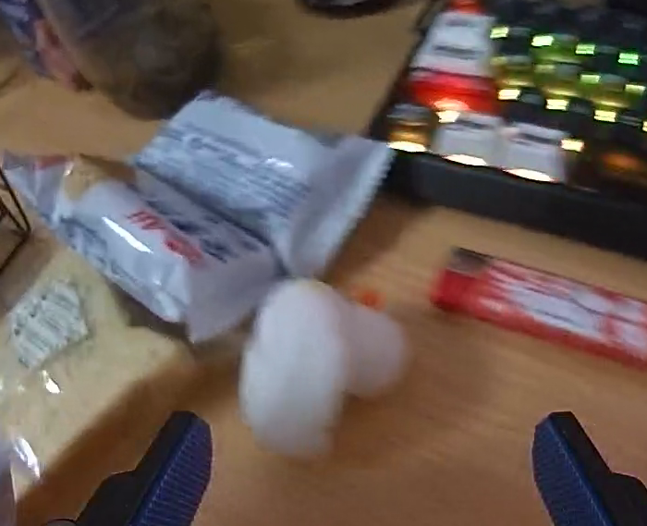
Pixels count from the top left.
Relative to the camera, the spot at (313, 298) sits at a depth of 5.8 inches.
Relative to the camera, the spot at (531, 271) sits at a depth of 6.8 inches.
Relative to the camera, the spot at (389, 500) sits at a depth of 5.9 inches.
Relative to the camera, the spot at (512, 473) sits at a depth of 5.7 inches.
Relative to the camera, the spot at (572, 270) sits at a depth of 7.0 inches.
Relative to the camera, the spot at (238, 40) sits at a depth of 11.8 inches.
